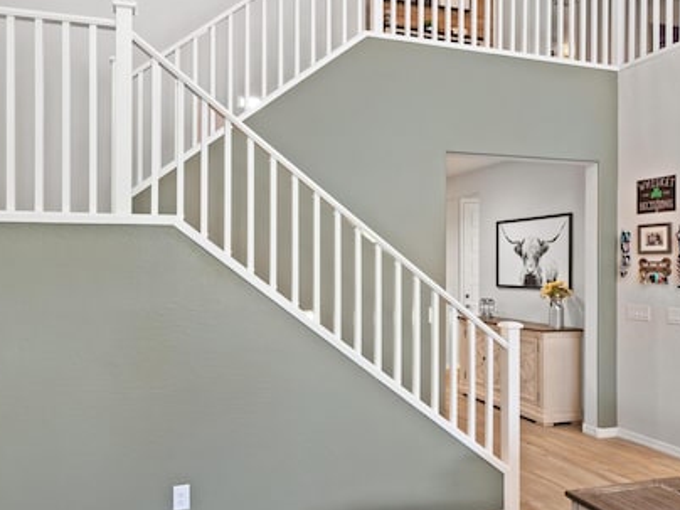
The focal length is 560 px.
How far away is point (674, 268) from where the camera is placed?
4400 millimetres

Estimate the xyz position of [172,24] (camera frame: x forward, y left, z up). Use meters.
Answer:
(4.60, 1.40, 1.92)

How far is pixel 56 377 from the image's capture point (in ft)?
7.86

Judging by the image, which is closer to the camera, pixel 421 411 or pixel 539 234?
pixel 421 411

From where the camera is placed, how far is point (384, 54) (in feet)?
13.8

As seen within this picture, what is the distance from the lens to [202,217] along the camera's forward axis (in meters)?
2.67

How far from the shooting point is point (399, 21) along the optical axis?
5257 millimetres

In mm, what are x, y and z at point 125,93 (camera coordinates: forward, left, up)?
(2537, 998, 748)

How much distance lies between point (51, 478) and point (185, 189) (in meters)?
2.04

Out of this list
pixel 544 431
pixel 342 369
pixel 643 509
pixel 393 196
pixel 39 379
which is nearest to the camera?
pixel 643 509

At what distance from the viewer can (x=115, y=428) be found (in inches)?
97.1

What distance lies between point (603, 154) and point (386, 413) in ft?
10.6

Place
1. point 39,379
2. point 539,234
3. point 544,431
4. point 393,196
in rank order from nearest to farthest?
point 39,379
point 393,196
point 544,431
point 539,234

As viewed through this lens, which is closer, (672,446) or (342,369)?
(342,369)

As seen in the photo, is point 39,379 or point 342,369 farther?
point 342,369

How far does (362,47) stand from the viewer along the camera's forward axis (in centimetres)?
414

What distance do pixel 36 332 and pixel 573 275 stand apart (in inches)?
192

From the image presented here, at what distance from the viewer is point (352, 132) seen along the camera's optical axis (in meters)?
4.13

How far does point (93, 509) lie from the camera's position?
242cm

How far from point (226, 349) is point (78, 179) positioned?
2.42m

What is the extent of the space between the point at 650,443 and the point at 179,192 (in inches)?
164

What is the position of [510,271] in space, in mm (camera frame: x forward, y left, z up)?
(6626, -1951, -199)

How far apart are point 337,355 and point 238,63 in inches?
111
